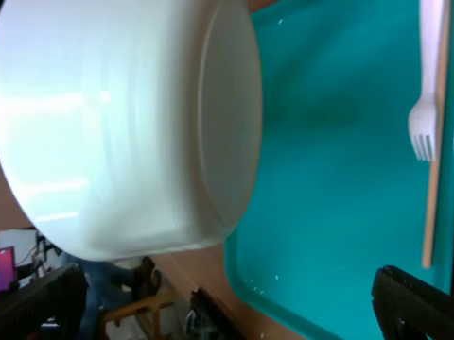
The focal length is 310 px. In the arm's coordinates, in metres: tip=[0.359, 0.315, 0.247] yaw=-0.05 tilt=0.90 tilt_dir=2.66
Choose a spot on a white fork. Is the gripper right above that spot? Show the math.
White fork: at (424, 112)
Spot straight below the gripper: (450, 194)
Offset right in the image ≈ -0.022 m
Offset up in the image ≈ 0.067 m
Image right, in the arm's axes = (cos(yaw), sin(yaw)) = (cos(-0.05), sin(-0.05)) = (0.999, -0.050)
Image up, in the arm's axes = (-sin(yaw), cos(yaw)) = (0.050, 0.999)
Move = offset right × image right + offset up × image up = -0.022 × (0.999, -0.050) + 0.067 × (0.050, 0.999) = (-0.019, 0.068) m
Target = tip + move = (0.359, 0.315) + (-0.019, 0.068) = (0.340, 0.383) m
Length of the move = √((-0.019)² + 0.068²) = 0.071 m
Lined up (within 0.02 m)? 0.071 ≥ 0.02, so no
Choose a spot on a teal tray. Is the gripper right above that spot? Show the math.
Teal tray: at (331, 225)
Spot straight below the gripper: (450, 194)
Offset right in the image ≈ -0.116 m
Offset up in the image ≈ -0.054 m
Image right, in the arm's axes = (cos(yaw), sin(yaw)) = (cos(-0.05), sin(-0.05)) = (0.999, -0.050)
Image up, in the arm's axes = (-sin(yaw), cos(yaw)) = (0.050, 0.999)
Move = offset right × image right + offset up × image up = -0.116 × (0.999, -0.050) + (-0.054) × (0.050, 0.999) = (-0.119, -0.048) m
Target = tip + move = (0.359, 0.315) + (-0.119, -0.048) = (0.240, 0.267) m
Length of the move = √((-0.119)² + (-0.048)²) = 0.128 m
Lined up (within 0.02 m)? 0.128 ≥ 0.02, so no
